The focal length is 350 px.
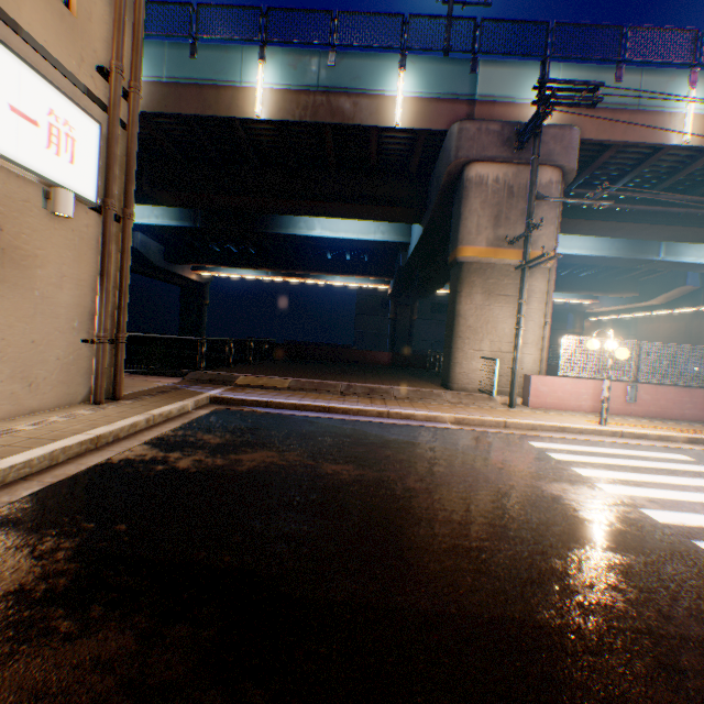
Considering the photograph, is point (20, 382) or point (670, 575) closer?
point (670, 575)

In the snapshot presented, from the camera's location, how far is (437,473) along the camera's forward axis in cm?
514

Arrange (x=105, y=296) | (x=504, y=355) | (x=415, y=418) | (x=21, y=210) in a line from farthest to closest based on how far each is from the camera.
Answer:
(x=504, y=355) > (x=415, y=418) > (x=105, y=296) > (x=21, y=210)

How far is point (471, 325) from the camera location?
1203cm

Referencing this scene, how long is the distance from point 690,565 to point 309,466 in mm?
4143

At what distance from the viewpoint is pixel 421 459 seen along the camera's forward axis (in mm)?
5742

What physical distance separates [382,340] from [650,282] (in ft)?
115

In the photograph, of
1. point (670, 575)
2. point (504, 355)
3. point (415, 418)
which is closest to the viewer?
point (670, 575)

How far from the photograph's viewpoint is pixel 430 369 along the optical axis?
20391 mm

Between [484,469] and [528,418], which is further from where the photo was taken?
[528,418]

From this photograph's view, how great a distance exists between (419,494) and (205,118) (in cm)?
1478

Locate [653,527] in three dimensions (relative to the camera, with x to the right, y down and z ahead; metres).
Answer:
(3.42, 1.99, 3.99)

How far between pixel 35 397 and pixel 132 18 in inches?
311

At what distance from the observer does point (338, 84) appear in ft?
41.3

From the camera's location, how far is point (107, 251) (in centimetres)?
673

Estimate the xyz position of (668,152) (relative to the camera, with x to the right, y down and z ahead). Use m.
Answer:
(11.85, -7.48, 13.19)

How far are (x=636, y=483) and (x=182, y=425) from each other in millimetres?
7683

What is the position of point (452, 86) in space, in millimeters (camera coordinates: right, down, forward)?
(3561, -9398, 12453)

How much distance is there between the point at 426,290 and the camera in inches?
1190

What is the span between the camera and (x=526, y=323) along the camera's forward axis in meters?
12.0

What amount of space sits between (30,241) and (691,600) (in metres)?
9.02

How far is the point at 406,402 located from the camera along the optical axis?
10047 mm

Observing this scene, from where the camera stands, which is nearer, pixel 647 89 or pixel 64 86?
pixel 64 86
